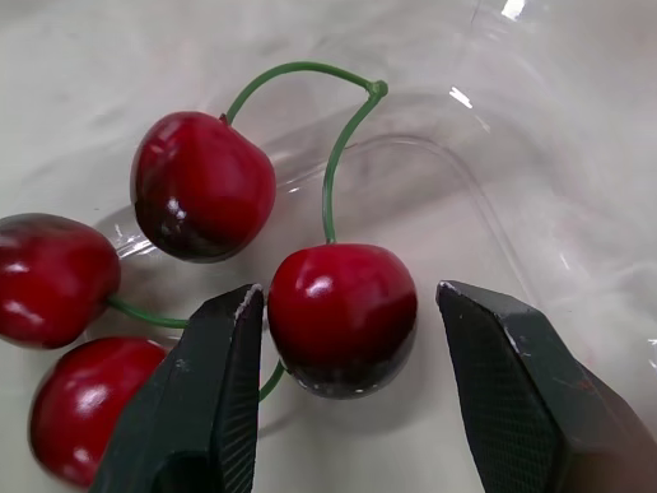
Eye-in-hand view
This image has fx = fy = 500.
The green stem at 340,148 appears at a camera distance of 0.12 meters.
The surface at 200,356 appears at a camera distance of 0.07 meters.
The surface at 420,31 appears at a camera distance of 0.12 meters.
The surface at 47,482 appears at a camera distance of 0.11 meters.
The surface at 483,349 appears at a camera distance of 0.08 meters.
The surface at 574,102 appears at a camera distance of 0.12 meters.
